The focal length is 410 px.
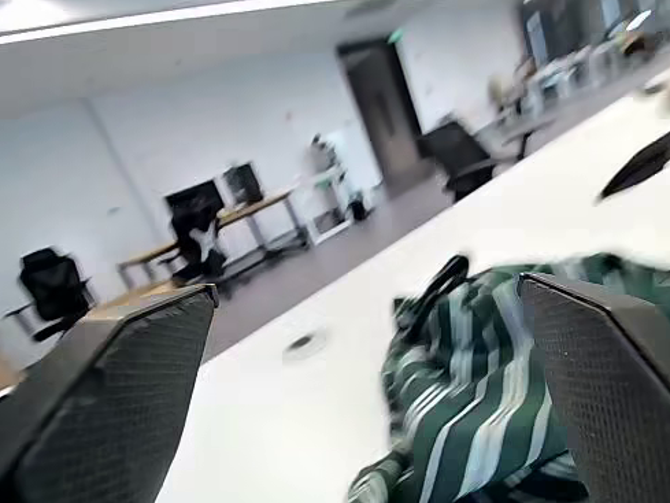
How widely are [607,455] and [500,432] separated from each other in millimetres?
162

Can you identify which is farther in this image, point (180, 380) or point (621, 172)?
point (621, 172)

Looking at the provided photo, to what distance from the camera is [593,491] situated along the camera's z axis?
7.0 cm

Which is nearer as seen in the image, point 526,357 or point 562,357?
point 562,357

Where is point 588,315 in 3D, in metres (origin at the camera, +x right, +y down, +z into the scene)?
(0.045, 0.011, 0.072)

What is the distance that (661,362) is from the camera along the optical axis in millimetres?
59

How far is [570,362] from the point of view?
78mm

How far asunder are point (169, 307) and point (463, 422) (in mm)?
198

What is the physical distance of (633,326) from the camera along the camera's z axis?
6.5 cm

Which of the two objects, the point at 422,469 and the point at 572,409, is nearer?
the point at 572,409

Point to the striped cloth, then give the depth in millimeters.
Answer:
(491,388), 246 millimeters

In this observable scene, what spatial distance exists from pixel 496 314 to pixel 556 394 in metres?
0.227

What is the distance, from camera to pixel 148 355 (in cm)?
7.2

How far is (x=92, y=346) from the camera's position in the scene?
63 millimetres

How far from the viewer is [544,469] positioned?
0.196 m

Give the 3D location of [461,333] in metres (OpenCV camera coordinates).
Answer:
(0.096, 0.063, 0.311)

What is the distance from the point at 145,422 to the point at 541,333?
8.1 centimetres

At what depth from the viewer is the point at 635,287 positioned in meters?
0.287
